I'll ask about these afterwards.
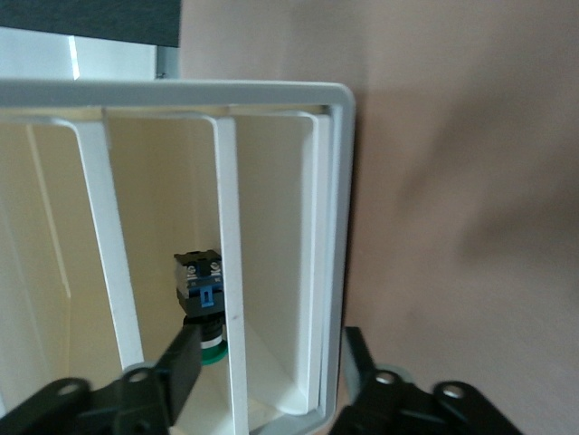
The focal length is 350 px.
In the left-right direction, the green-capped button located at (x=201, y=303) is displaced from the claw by 76 mm left.
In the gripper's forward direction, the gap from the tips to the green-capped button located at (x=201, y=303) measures 165 mm.
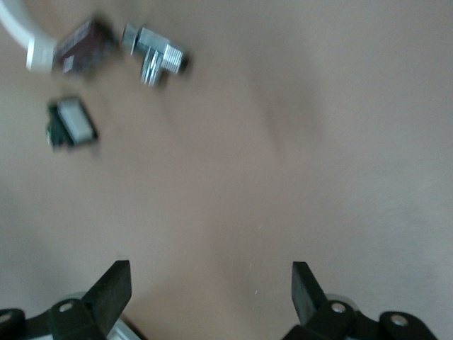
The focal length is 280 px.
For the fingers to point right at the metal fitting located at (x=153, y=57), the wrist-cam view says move up.
